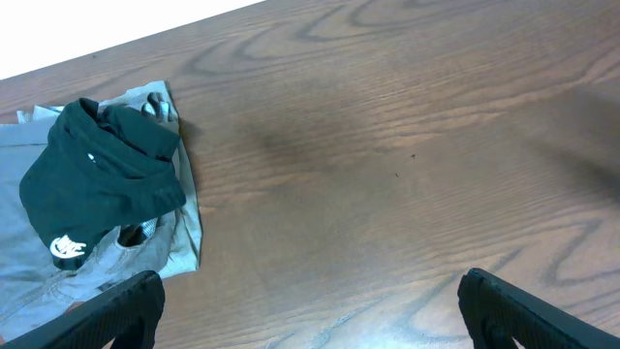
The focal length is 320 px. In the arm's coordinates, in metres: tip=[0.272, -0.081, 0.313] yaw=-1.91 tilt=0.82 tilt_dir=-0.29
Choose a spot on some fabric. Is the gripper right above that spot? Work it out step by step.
Fabric: at (100, 184)
Spot straight below the gripper: (322, 292)
Error right in the image ≈ -0.252 m
Error up in the image ≈ 0.110 m
Image right, in the arm's axes = (cos(yaw), sin(yaw)) = (cos(-1.91), sin(-1.91)) = (-0.333, -0.943)
Image up, in the arm's axes = (-sin(yaw), cos(yaw)) = (0.943, -0.333)
Move = error right × image right + error up × image up = -0.252 × (-0.333, -0.943) + 0.110 × (0.943, -0.333) = (0.188, 0.201) m
Goal = tip + move = (0.272, -0.081) + (0.188, 0.201) = (0.460, 0.120) m
Distance to move = √(0.188² + 0.201²) = 0.275 m
Lined up (within 0.02 m)? 0.275 ≥ 0.02, so no
